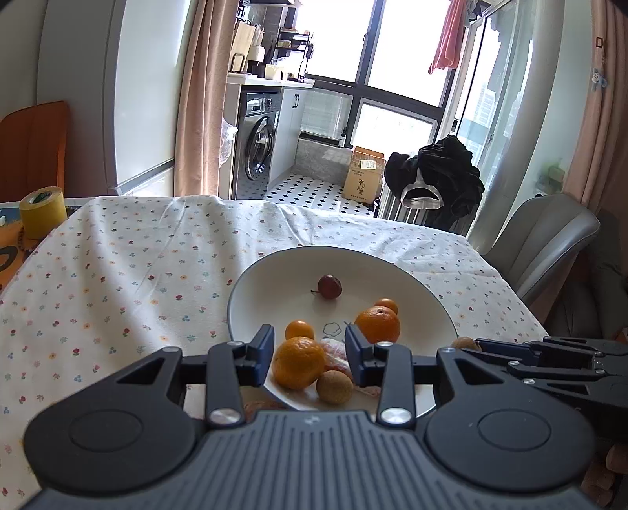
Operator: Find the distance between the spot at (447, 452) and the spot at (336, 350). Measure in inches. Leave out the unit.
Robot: 7.2
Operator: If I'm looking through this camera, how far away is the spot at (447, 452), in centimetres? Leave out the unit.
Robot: 4.6
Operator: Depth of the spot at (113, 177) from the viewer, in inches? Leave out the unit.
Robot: 28.6
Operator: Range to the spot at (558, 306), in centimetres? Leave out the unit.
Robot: 95.4
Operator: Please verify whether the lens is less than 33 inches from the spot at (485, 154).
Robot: No
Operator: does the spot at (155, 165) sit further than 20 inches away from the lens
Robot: Yes
